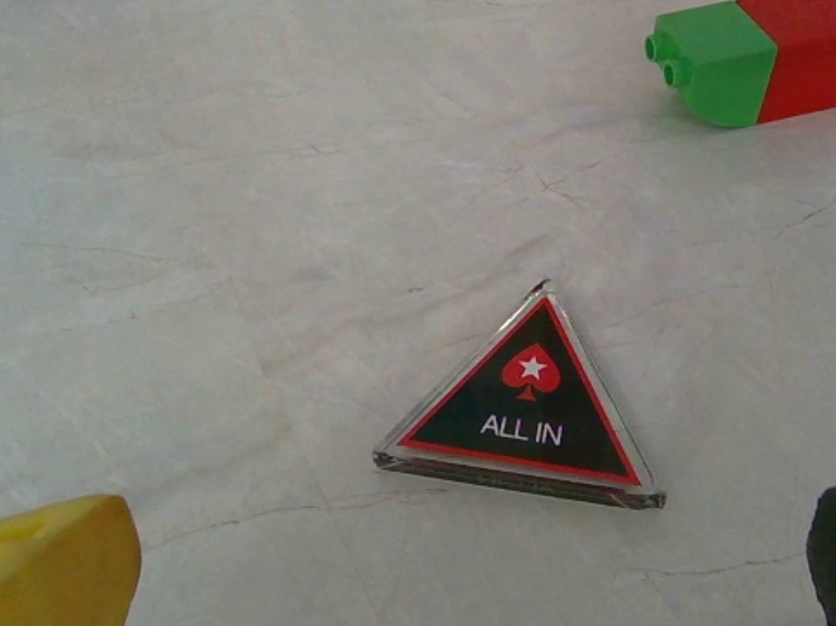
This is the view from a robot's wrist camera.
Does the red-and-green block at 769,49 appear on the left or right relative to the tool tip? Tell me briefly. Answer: Going by the photo, right.
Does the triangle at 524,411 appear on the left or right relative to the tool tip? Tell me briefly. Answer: Going by the photo, right.
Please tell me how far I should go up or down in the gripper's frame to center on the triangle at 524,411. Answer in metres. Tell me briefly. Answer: Shift 0.034m down.
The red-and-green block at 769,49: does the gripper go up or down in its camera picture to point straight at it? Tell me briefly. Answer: Up, in its own frame.
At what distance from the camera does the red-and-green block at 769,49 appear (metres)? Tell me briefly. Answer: 0.220m.
